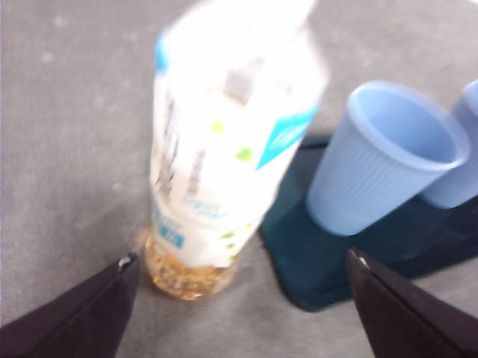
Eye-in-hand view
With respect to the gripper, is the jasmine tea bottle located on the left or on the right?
left

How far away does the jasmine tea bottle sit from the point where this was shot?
11.8 cm

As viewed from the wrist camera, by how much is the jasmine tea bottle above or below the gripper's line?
3.9 cm up

